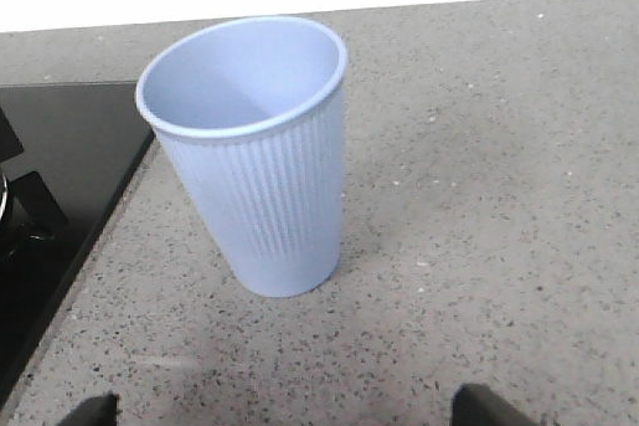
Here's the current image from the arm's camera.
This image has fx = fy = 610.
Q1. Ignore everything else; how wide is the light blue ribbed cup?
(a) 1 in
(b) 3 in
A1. (b)

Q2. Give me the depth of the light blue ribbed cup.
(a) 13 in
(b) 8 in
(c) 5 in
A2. (b)

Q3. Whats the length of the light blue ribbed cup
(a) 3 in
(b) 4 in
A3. (b)

